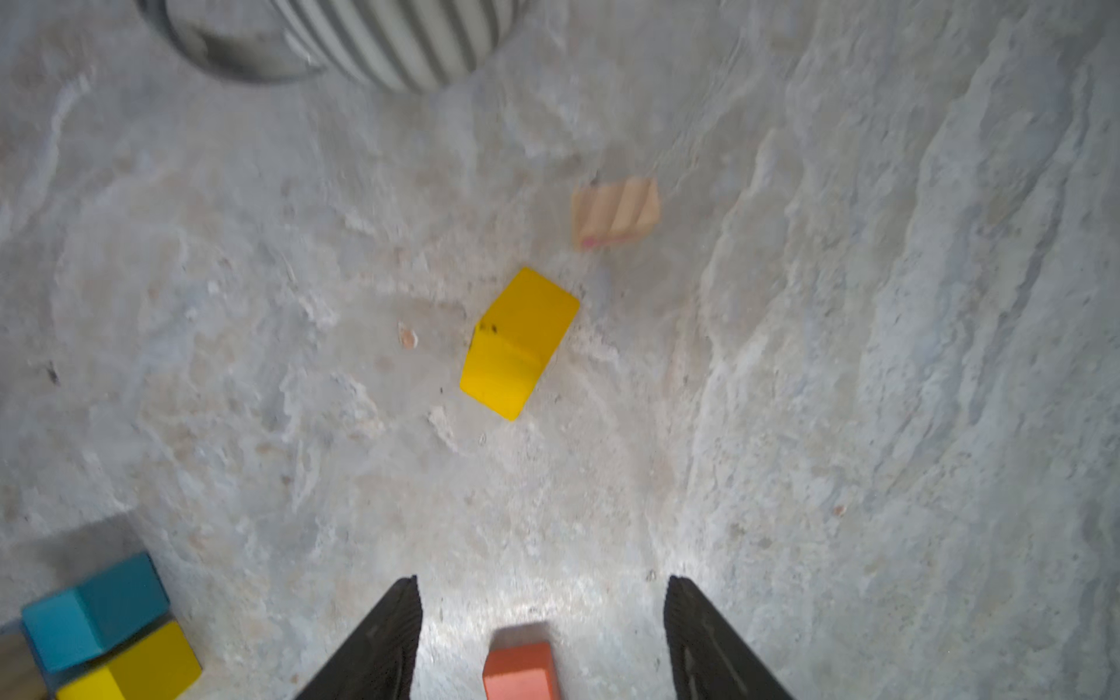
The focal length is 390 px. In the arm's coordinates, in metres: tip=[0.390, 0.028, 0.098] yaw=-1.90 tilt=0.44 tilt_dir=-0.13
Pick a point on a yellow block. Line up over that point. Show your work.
Yellow block: at (519, 331)
Spot straight below the gripper: (552, 489)
Error right in the image ≈ -0.011 m
Error up in the image ≈ 0.064 m
Image right, in the arm's axes = (cos(yaw), sin(yaw)) = (cos(-1.90), sin(-1.90)) = (-0.323, -0.946)
Image up, in the arm's axes = (-sin(yaw), cos(yaw)) = (0.946, -0.323)
Move = error right × image right + error up × image up = -0.011 × (-0.323, -0.946) + 0.064 × (0.946, -0.323) = (0.064, -0.010) m
Goal = tip + move = (0.390, 0.028) + (0.064, -0.010) = (0.454, 0.018) m
Length of the move = √(0.064² + (-0.010)²) = 0.065 m
Lined up to begin with (within 0.02 m)? 0.065 ≥ 0.02, so no
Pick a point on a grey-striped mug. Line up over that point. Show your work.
Grey-striped mug: at (402, 45)
Spot straight below the gripper: (552, 489)
Error right in the image ≈ -0.045 m
Error up in the image ≈ 0.146 m
Image right, in the arm's axes = (cos(yaw), sin(yaw)) = (cos(-1.90), sin(-1.90)) = (-0.323, -0.946)
Image up, in the arm's axes = (-sin(yaw), cos(yaw)) = (0.946, -0.323)
Move = error right × image right + error up × image up = -0.045 × (-0.323, -0.946) + 0.146 × (0.946, -0.323) = (0.153, -0.005) m
Goal = tip + move = (0.390, 0.028) + (0.153, -0.005) = (0.543, 0.023) m
Length of the move = √(0.153² + (-0.005)²) = 0.153 m
Lined up to begin with (within 0.02 m)? 0.153 ≥ 0.02, so no
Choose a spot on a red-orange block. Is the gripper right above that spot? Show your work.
Red-orange block: at (519, 672)
Spot straight below the gripper: (552, 489)
Error right in the image ≈ -0.012 m
Error up in the image ≈ -0.072 m
Image right, in the arm's axes = (cos(yaw), sin(yaw)) = (cos(-1.90), sin(-1.90)) = (-0.323, -0.946)
Image up, in the arm's axes = (-sin(yaw), cos(yaw)) = (0.946, -0.323)
Move = error right × image right + error up × image up = -0.012 × (-0.323, -0.946) + (-0.072) × (0.946, -0.323) = (-0.064, 0.035) m
Goal = tip + move = (0.390, 0.028) + (-0.064, 0.035) = (0.326, 0.063) m
Length of the move = √((-0.064)² + 0.035²) = 0.073 m
Lined up (within 0.02 m)? 0.073 ≥ 0.02, so no
